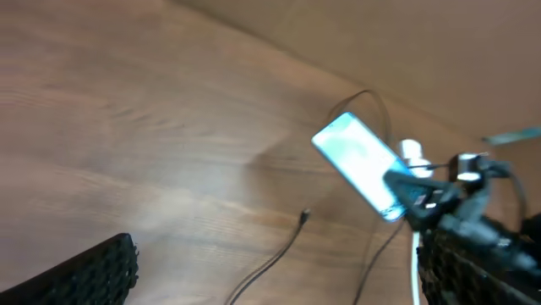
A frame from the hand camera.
Give me the side offset to the phone, measured from the fingertips. Use millimeters.
116 mm to the right.

Is the phone still farther away than 200 mm along the line the tool tip is pointing? (Y/N)
Y.

